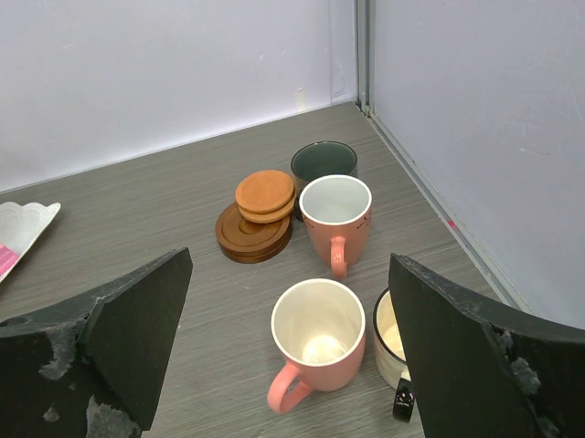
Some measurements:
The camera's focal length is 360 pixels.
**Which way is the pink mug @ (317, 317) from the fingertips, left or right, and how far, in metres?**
Right 0.026 m

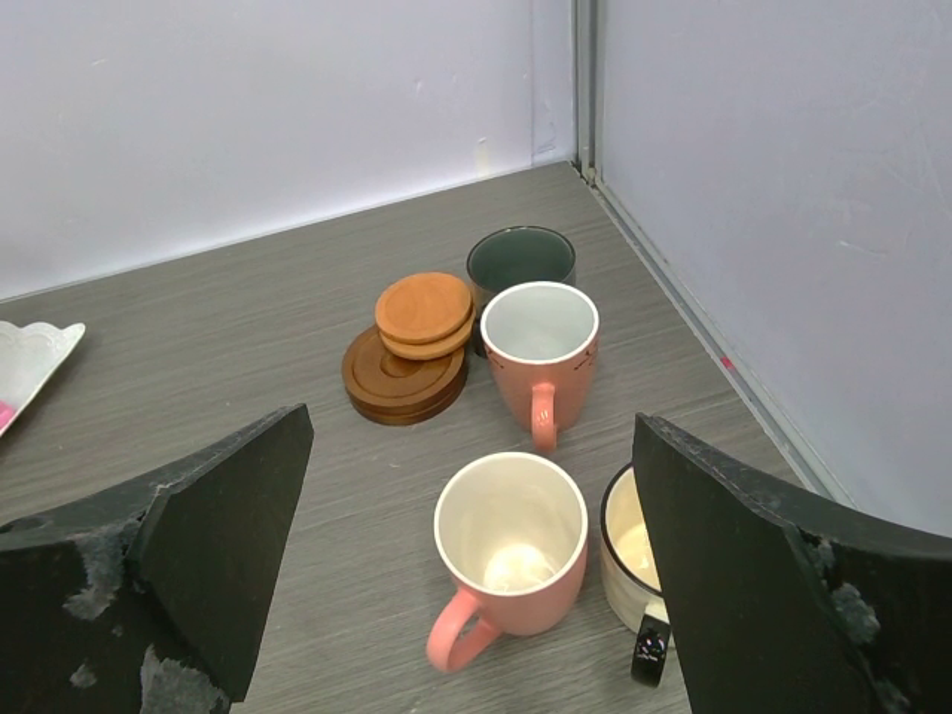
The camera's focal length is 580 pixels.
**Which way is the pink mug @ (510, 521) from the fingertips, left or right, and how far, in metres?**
Right 0.023 m

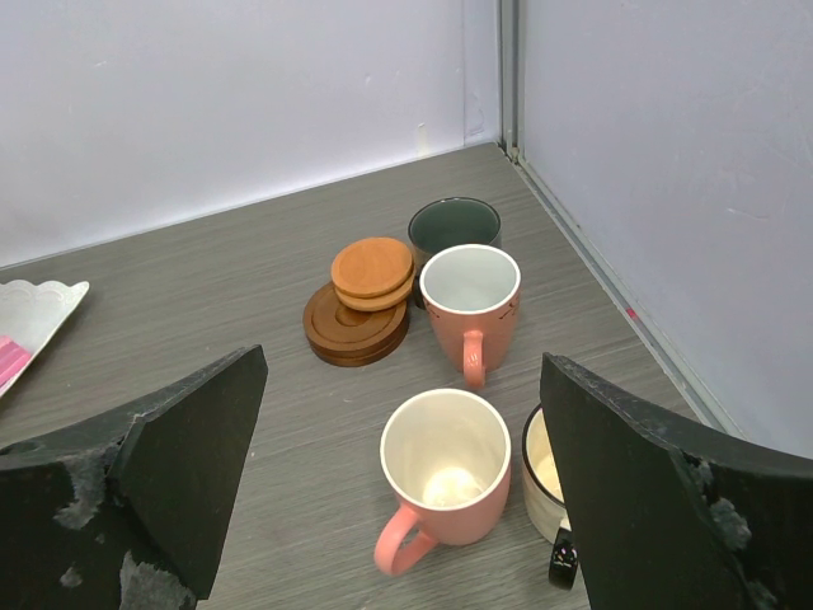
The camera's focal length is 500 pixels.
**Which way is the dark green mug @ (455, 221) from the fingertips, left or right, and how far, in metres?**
Right 0.050 m

